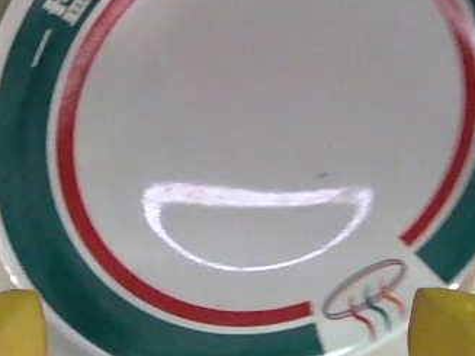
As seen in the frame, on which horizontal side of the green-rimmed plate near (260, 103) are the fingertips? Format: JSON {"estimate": "left"}
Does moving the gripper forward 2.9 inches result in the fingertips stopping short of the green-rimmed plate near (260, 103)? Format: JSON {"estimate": true}
